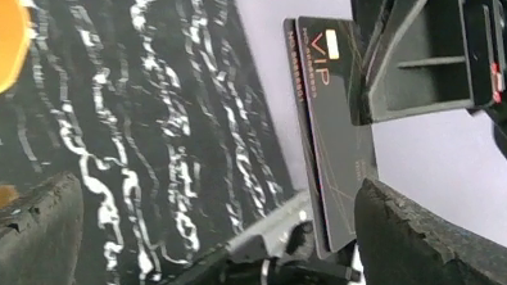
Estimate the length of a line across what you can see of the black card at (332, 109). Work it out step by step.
True size: about 8.5 cm
Endpoints: (319, 18), (352, 240)
Size in the image = sqrt((352 - 319)^2 + (240 - 18)^2) = 224 px
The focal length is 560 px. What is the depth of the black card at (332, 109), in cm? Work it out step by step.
Depth = focal length * true size / size in the image = 560 * 8.5 / 224 = 21.2 cm
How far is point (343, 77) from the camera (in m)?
0.22
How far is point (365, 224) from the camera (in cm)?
14.0
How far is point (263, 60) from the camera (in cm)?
82.3
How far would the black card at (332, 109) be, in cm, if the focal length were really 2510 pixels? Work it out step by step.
Depth = focal length * true size / size in the image = 2510 * 8.5 / 224 = 95.2 cm
